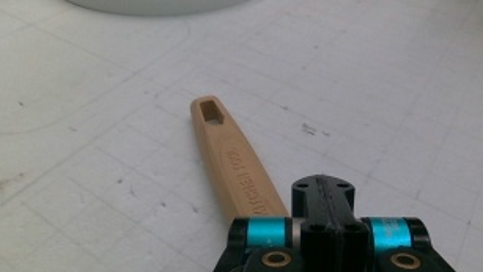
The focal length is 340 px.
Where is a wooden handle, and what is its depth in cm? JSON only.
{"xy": [247, 195], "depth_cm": 11.8}
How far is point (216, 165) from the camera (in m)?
0.14
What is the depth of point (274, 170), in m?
0.16
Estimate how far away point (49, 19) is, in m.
0.24
